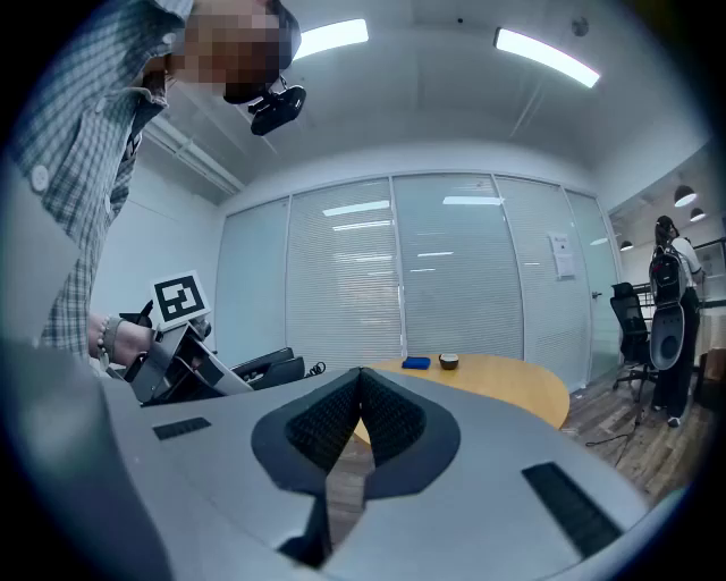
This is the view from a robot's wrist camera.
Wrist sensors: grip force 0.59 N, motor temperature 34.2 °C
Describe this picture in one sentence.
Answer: A wide-angle view over a gripper shows an office room with glass partitions, a person in a checked shirt leaning in on the left, and another person standing in the background on the right.
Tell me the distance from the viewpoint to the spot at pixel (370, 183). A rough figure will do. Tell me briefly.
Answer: Looks like 1.5m.
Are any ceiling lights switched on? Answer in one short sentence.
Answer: Yes, the ceiling lights are on.
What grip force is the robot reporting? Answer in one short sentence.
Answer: The reported grip force is 0.59 N.
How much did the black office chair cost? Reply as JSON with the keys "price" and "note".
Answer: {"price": null, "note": "The photo does not show what the chair cost."}
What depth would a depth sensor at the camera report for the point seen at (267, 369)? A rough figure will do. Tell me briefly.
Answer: That's 0.2m.
